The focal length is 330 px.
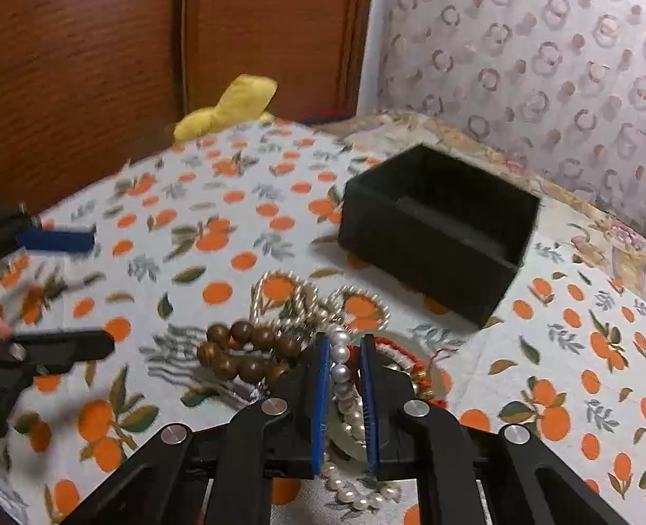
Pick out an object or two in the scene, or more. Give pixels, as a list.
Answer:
- pearl strand (341, 373)

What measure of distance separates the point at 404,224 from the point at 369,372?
5.03 inches

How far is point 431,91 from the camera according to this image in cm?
185.5

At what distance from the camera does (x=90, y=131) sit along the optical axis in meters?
0.61

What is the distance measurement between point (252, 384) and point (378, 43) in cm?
237.3

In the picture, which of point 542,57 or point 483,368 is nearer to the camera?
point 483,368

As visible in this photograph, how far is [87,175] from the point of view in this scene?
656 millimetres

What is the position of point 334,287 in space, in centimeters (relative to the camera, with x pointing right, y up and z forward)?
(0.8, -1.7, 22.5)

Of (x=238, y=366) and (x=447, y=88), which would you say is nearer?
(x=238, y=366)

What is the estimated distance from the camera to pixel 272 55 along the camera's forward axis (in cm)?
89.2

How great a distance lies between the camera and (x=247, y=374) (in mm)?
146

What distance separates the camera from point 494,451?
62 millimetres

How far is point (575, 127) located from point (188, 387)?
2126 mm

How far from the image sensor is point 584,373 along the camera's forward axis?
17.1cm

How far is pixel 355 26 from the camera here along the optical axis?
106.7 centimetres

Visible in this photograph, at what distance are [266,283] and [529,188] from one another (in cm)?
116.9

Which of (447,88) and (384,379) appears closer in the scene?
(384,379)

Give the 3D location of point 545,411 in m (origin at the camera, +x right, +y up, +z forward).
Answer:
(0.139, -0.094, 0.153)
